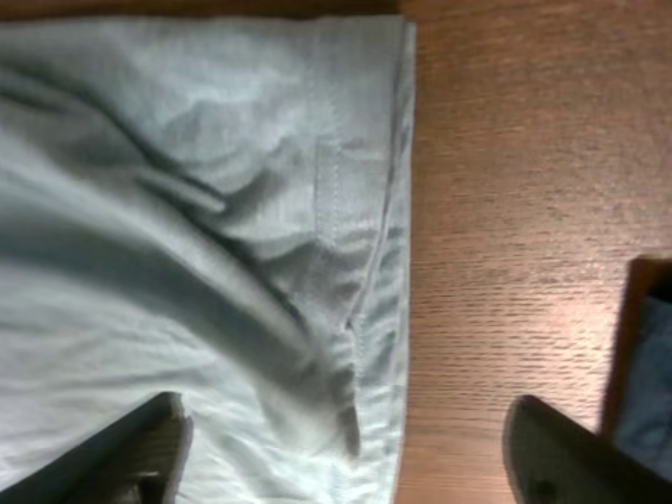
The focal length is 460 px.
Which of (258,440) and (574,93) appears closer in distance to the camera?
(574,93)

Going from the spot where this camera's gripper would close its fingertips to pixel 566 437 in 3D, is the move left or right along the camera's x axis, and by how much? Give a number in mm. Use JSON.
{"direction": "right", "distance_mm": 36}

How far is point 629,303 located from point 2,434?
1.019ft

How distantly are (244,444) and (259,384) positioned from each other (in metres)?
0.043

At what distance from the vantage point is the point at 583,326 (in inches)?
6.11

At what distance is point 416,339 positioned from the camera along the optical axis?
0.170 meters

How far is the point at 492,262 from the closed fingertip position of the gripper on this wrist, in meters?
0.081

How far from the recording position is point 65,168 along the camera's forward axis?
16.0 centimetres

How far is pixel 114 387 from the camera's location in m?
0.214

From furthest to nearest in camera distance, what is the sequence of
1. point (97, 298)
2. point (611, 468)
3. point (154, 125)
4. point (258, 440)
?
1. point (258, 440)
2. point (97, 298)
3. point (154, 125)
4. point (611, 468)

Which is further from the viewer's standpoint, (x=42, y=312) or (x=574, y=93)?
(x=42, y=312)

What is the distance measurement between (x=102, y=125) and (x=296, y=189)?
0.067 meters

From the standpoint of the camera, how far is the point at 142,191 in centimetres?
15.9

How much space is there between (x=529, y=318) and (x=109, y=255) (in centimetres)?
15.7

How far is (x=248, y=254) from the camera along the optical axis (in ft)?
0.539

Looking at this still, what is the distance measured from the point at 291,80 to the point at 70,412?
8.02 inches

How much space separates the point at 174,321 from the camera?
0.187 metres

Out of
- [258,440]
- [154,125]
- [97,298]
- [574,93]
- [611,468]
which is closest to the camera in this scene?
[611,468]

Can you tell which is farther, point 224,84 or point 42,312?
point 42,312

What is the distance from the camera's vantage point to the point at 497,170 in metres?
0.134

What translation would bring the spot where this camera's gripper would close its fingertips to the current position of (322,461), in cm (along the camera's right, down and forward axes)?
(-0.8, 6.5, 12.0)

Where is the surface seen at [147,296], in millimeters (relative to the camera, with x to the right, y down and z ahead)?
(-75, 18, 182)

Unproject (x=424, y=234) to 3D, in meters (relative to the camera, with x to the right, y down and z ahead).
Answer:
(0.029, -0.006, 0.149)

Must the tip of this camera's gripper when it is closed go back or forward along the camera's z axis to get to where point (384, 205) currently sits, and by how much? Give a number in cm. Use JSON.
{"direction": "forward", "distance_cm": 5.1}

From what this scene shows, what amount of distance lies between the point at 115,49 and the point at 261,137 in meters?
0.050

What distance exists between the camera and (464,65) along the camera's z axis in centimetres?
12.2

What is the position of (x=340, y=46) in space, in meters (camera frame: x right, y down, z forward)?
(0.001, -0.057, 0.126)
